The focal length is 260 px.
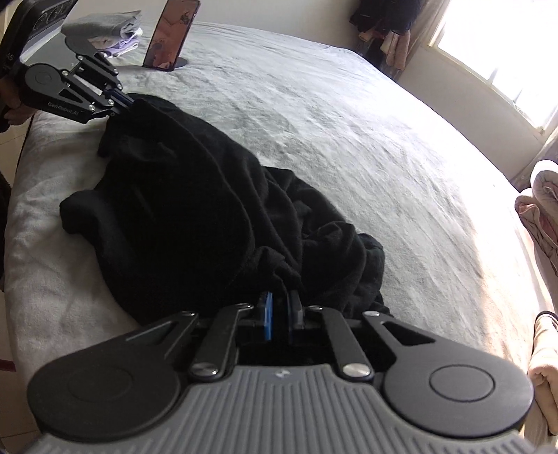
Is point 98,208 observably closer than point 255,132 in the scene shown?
Yes

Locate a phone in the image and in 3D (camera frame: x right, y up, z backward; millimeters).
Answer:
[171, 35], at (-213, 383, -365)

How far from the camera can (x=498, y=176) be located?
87.3 centimetres

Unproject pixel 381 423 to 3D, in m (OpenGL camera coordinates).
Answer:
(0.019, -0.037, -0.037)

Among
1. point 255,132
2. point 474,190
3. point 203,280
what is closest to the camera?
point 203,280

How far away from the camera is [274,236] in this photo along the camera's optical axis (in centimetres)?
15.3

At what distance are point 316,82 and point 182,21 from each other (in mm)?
380

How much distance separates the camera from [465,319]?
0.234m

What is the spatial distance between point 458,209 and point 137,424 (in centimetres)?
53.1

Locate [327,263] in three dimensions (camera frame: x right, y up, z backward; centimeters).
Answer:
(3.0, -2.0, -16.2)

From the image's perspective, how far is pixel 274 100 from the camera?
0.421 m

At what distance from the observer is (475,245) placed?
347 mm

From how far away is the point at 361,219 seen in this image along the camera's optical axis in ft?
0.909

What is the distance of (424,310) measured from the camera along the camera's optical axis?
8.71 inches

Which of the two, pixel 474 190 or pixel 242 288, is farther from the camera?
pixel 474 190

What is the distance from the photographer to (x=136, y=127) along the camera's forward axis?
0.659 ft

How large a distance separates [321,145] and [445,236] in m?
0.229

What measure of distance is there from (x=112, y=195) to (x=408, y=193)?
15.02 inches
